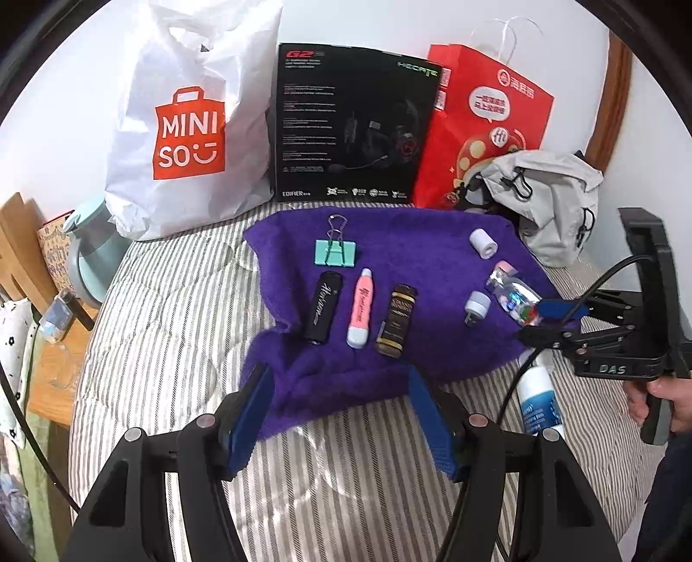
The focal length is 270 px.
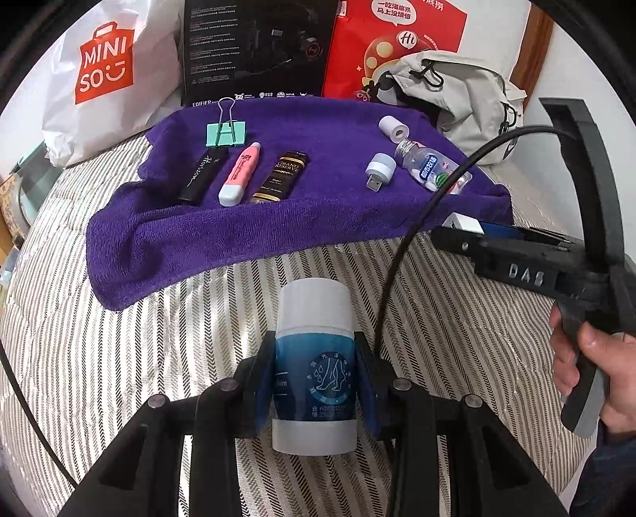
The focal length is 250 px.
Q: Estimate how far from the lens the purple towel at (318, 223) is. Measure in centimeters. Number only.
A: 14.5
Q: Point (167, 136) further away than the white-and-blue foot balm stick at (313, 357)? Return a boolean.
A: true
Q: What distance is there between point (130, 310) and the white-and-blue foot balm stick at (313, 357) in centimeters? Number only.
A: 12.1
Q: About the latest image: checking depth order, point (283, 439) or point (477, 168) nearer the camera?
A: point (283, 439)
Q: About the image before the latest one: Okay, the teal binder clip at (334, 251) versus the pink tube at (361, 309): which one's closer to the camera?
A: pink tube
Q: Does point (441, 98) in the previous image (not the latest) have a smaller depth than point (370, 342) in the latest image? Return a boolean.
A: false
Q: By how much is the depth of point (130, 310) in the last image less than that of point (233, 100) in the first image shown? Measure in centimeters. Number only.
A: 7.7
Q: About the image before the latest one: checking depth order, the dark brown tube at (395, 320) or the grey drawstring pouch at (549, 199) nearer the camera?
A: dark brown tube
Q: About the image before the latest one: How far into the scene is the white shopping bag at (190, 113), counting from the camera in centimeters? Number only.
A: 18.6
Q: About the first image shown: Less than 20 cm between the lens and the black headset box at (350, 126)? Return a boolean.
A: false
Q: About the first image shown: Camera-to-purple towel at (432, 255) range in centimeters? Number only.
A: 31.4
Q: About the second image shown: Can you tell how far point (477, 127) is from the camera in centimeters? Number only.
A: 25.2
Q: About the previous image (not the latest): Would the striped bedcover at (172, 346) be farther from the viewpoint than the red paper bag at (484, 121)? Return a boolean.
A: false
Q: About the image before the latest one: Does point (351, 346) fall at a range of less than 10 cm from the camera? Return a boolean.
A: false
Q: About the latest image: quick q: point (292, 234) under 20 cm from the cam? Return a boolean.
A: true
